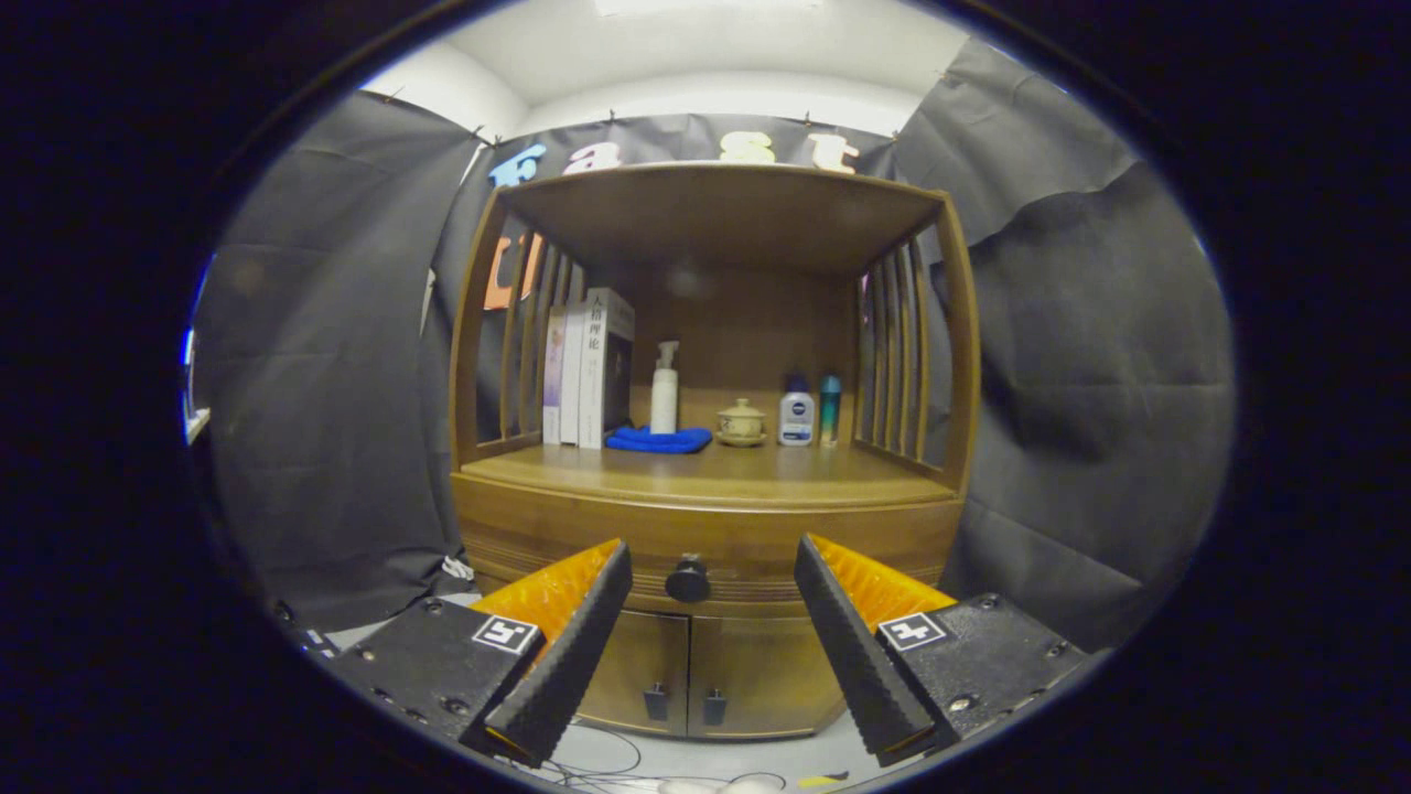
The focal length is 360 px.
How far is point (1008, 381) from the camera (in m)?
0.686
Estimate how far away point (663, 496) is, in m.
0.310
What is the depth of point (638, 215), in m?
0.427
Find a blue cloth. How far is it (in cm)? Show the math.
Pixel: (678, 442)
Endpoints: (605, 439), (709, 441)
Span in the image = √((709 - 605)² + (441 - 439)²) = 104 px
Actual span ≈ 16.6 cm
Distance from the camera = focal length · actual span / span in the image = 360 · 16.6 / 104 = 57.5 cm
